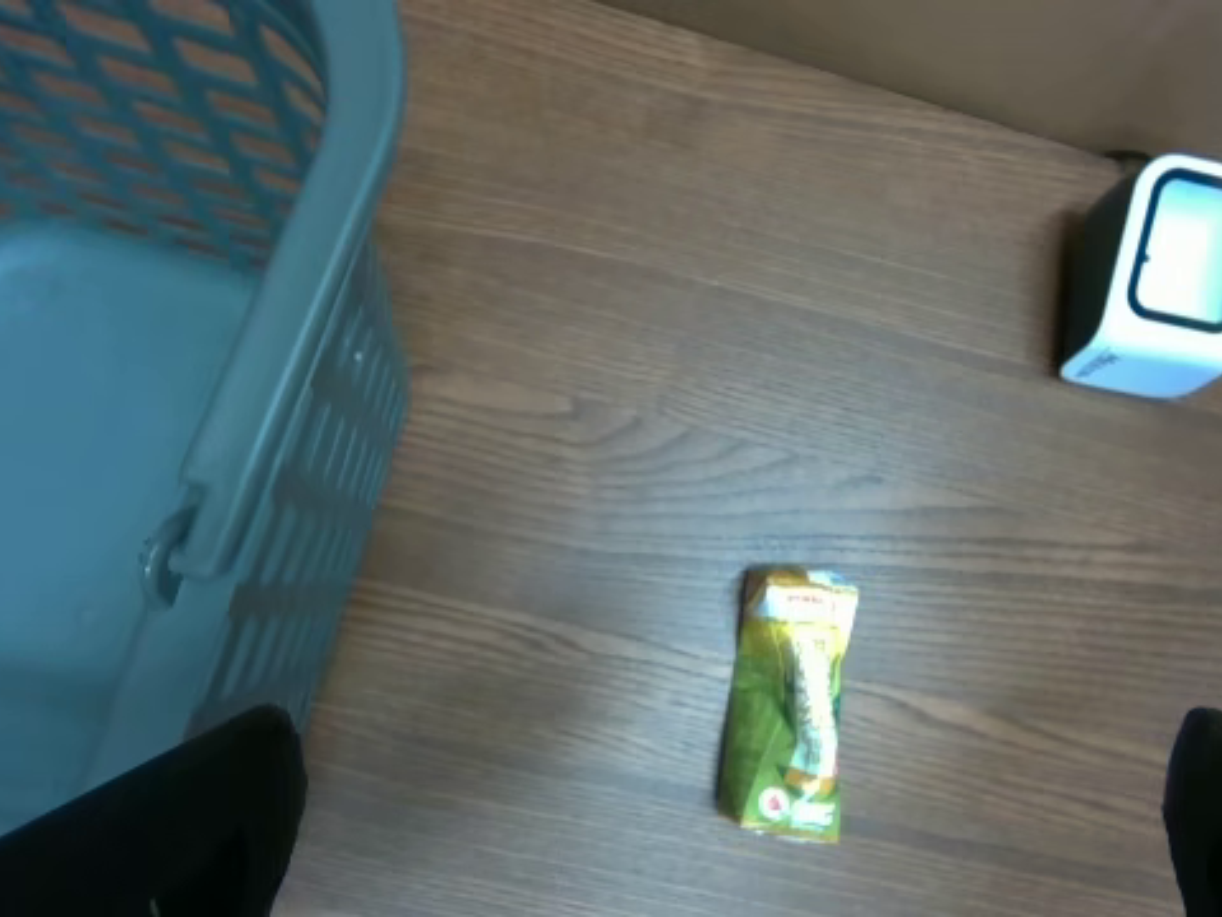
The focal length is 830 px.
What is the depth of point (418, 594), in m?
0.439
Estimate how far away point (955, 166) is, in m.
0.537
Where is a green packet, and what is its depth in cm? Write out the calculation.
Location: (777, 775)
Edge pixels: (777, 833), (797, 569)
Size in the image = √((797 - 777)² + (833 - 569)²) = 265 px
Actual size ≈ 13.2 cm
Depth = focal length · actual size / size in the image = 830 · 13.2 / 265 = 41.3 cm
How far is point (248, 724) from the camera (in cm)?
8.8
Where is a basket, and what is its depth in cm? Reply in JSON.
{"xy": [154, 373], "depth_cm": 42.7}
